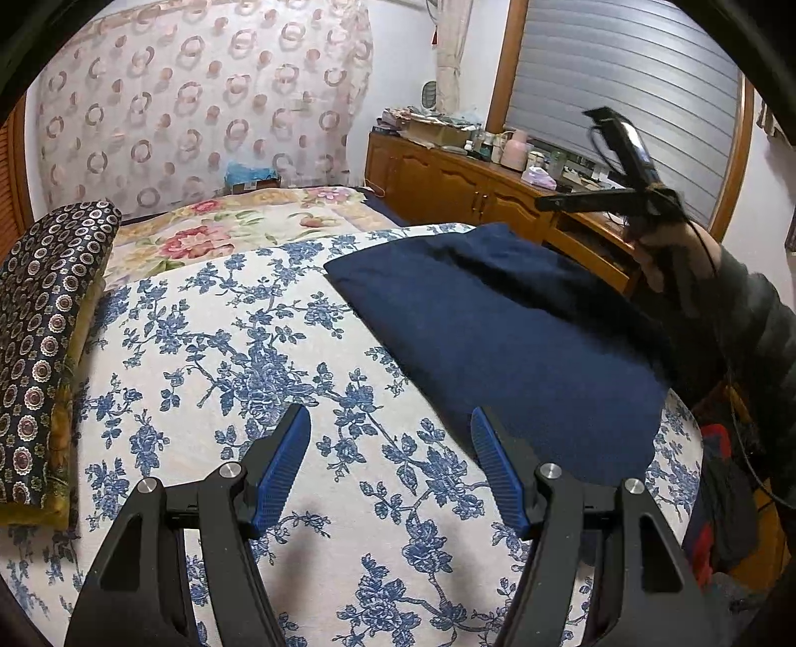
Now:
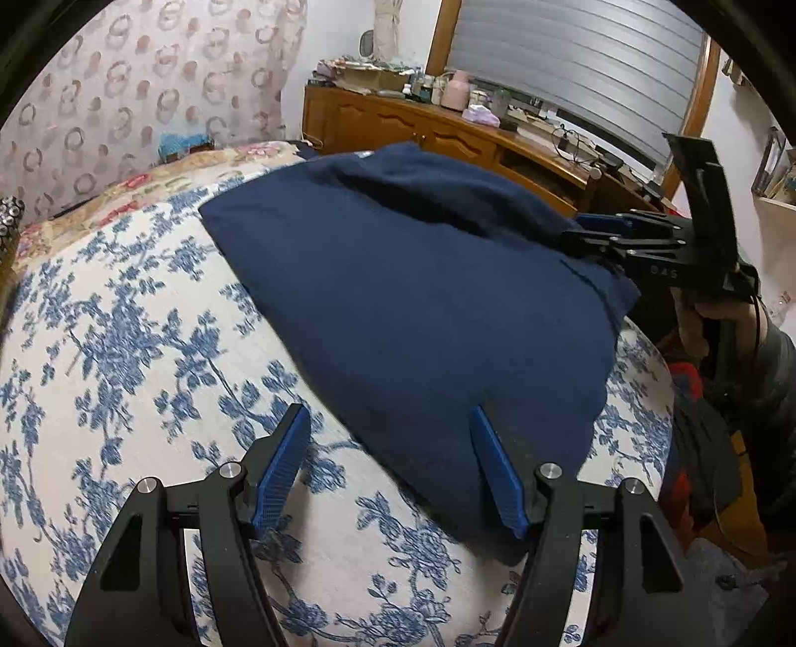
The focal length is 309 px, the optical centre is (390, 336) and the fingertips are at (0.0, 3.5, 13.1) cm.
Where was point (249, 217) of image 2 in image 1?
[376, 282]
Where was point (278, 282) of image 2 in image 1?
[419, 349]
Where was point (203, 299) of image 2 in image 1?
[350, 358]
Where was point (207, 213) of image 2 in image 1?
[334, 273]
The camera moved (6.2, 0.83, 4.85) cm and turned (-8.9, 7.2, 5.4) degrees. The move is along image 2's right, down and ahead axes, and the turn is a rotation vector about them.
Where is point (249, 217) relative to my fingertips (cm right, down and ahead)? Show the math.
Match in image 1: (376, 282)
Lens distortion: too large to triangulate
Estimated depth ≈ 21.6 cm
Right of the camera ≈ -11.2 cm
Down from the camera ≈ -9.5 cm
From the fingertips = (right, down, depth) − fingertips = (-11.2, -9.5, 21.6) − (0.0, 3.5, 13.1) = (-11.2, -13.0, 8.5) cm
Would closing now pinch that exact spot? no
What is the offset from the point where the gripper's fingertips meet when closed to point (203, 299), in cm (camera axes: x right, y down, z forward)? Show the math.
Match in image 1: (350, 358)
Lens distortion: too large to triangulate
Estimated depth ≈ 17.0 cm
Right of the camera ≈ -11.9 cm
Down from the camera ≈ -2.3 cm
From the fingertips = (right, down, depth) − fingertips = (-11.9, -2.3, 17.0) − (0.0, 3.5, 13.1) = (-11.9, -5.8, 3.9) cm
Would closing now pinch that exact spot? no
